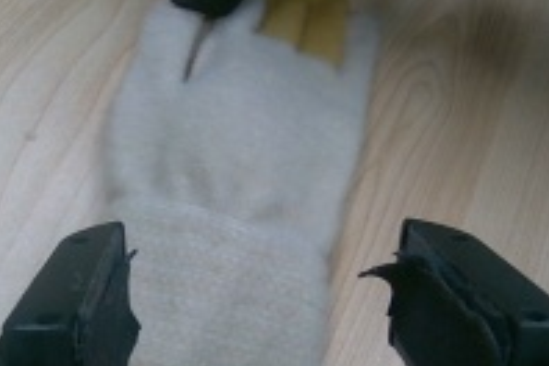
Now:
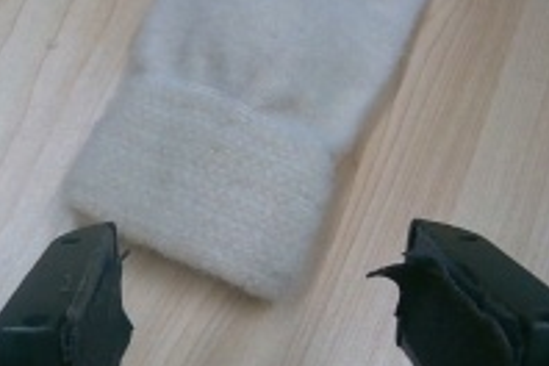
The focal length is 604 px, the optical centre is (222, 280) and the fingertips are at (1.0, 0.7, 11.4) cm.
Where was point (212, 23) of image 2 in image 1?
[185, 138]
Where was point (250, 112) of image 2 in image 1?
[241, 225]
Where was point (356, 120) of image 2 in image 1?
[336, 213]
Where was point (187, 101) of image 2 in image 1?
[175, 223]
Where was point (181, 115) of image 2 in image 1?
[173, 238]
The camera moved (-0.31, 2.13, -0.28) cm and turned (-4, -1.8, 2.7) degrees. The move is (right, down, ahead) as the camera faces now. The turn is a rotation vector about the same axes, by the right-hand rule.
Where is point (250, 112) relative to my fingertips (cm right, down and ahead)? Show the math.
Same point in image 1: (241, 225)
Lens distortion: small
Without the rotation = (241, 225) rotated by (4, 1.8, -2.7) degrees = (257, 181)
Disparity in y = 181 - 112 = 69 px
Pixels from centre = 181 - 280 = -99 px
Depth = (focal length × move down - pixels from centre × move ahead) / disparity = (604 × 2.13 - (-99) × (-0.28)) / 69 = (1286.52 - 27.72) / 69 = 1258.8 / 69 = 18.2 cm
Right of the camera = (x - centre x) × depth / focal length = (250 - 222) × 18.2 / 604 = 0.8 cm
Down from the camera = (y - centre y) × depth / focal length = (112 - 280) × 18.2 / 604 = -5.1 cm
From the fingertips = (right, down, depth) - fingertips = (0.8, -5.1, 18.2) - (1.0, 0.7, 11.4) = (-0.2, -5.8, 6.8) cm
If I closed now, would that point be between the fingertips? no
